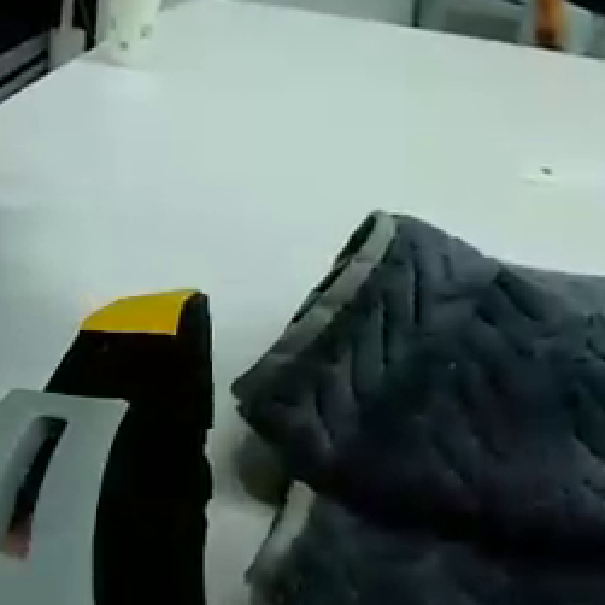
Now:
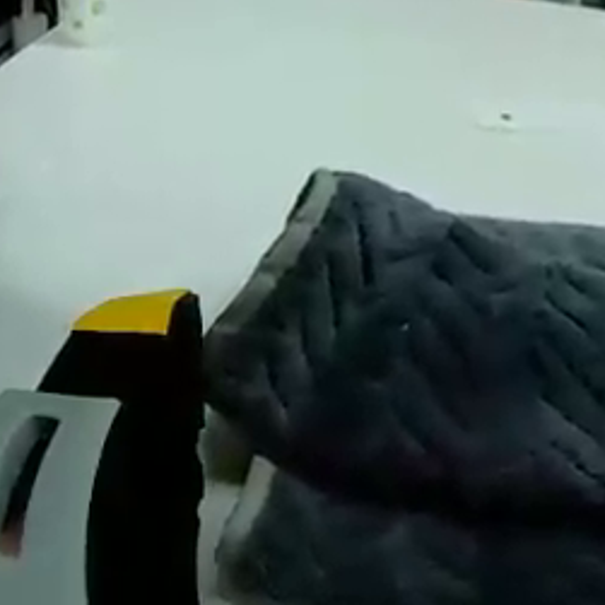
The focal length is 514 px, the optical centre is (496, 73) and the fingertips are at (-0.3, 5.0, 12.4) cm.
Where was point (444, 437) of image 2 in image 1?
[482, 471]
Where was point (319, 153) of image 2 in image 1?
[367, 191]
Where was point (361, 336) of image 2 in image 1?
[409, 372]
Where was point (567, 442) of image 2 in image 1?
[600, 481]
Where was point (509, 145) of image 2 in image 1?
[549, 198]
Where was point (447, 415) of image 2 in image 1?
[485, 450]
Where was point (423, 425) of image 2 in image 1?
[461, 458]
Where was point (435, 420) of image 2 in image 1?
[473, 454]
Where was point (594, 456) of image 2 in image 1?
out of view
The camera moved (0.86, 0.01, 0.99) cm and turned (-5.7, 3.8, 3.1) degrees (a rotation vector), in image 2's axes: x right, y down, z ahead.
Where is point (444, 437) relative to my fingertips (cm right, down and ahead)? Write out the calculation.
Same point in image 1: (482, 471)
Lens distortion: too large to triangulate
Depth by eye ≈ 13.2 cm
Right of the camera ≈ -1.6 cm
Down from the camera ≈ 11.5 cm
Offset = (right, down, depth) - fingertips = (-1.6, 11.5, 13.2) - (-0.3, 5.0, 12.4) = (-1.3, 6.5, 0.8) cm
Between the fingers? no
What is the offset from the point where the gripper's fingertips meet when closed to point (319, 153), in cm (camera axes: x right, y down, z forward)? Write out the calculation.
Same point in image 1: (367, 191)
Lens distortion: too large to triangulate
Depth by eye ≈ 32.4 cm
Right of the camera ≈ -11.8 cm
Down from the camera ≈ 5.3 cm
Offset = (right, down, depth) - fingertips = (-11.8, 5.3, 32.4) - (-0.3, 5.0, 12.4) = (-11.5, 0.3, 20.0) cm
Between the fingers? no
